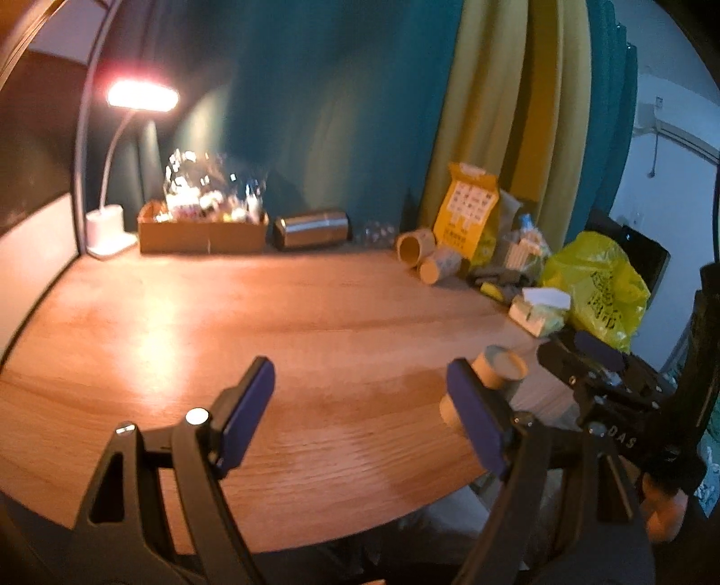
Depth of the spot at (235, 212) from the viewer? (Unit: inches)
18.9
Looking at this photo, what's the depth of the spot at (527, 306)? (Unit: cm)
46.2
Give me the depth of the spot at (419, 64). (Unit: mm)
496
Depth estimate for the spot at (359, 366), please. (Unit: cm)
31.0
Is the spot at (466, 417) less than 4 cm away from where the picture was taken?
Nope
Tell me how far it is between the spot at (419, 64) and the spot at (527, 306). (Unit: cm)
62.0
